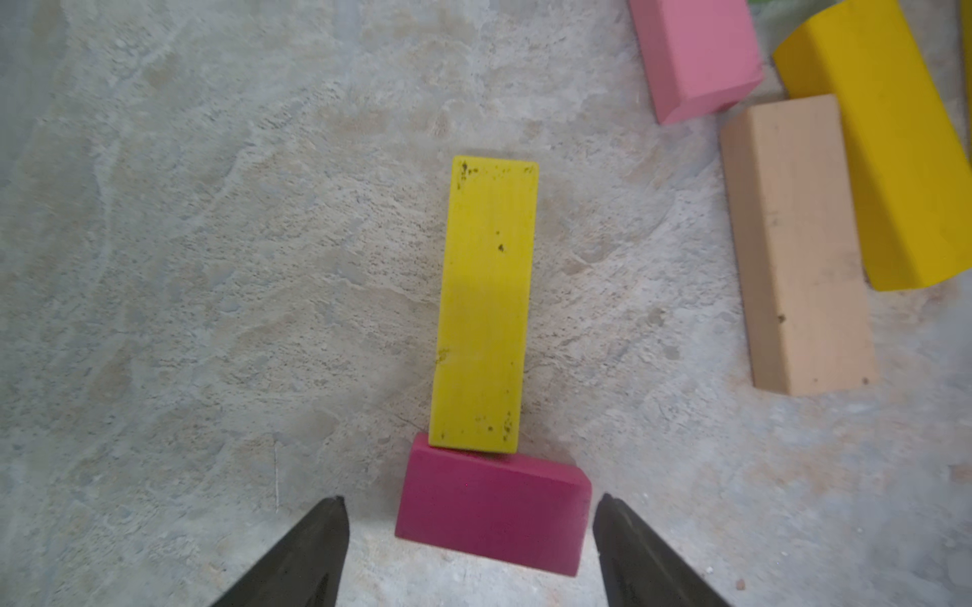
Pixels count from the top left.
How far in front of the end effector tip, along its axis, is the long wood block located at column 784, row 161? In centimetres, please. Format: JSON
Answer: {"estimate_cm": 5.4}
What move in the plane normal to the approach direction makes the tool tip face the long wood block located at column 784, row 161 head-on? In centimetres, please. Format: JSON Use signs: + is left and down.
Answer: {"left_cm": -9.9, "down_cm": -8.1}
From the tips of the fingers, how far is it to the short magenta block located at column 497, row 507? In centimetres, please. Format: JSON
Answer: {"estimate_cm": 0.9}
